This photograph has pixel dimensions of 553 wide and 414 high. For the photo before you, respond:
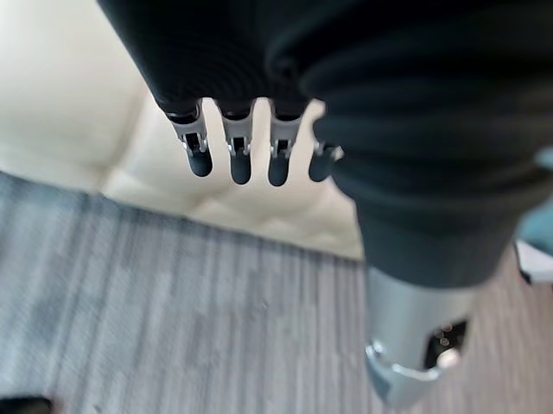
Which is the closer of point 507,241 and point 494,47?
point 494,47

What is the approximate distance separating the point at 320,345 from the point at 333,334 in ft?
0.282

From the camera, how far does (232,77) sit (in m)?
0.065

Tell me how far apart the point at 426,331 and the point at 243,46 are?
81 millimetres

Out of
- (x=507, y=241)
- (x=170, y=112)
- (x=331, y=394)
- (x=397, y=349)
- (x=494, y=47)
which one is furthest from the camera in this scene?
(x=331, y=394)

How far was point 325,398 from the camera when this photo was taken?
3.302 feet

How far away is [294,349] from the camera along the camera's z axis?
3.050ft

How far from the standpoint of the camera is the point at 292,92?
0.227 ft

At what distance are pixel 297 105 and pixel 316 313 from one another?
101.2cm

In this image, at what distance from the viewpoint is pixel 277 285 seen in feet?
3.006

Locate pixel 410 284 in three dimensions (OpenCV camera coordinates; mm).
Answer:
(32, 15, 67)

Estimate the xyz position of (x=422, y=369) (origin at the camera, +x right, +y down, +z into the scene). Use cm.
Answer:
(4.0, 4.2, 7.8)

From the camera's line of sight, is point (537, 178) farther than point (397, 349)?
No

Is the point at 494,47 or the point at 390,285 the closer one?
the point at 494,47

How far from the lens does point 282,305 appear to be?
0.921 metres

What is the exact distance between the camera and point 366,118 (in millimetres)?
51

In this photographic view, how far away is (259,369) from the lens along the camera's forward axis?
83.0 cm

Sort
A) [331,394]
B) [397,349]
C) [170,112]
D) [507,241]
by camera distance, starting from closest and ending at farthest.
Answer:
[507,241], [397,349], [170,112], [331,394]

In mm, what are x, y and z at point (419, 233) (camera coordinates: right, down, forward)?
(29, 2, 58)

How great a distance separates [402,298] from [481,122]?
45 millimetres

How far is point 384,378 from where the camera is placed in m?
0.088

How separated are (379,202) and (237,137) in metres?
0.130

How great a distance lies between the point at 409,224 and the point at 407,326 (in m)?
0.032
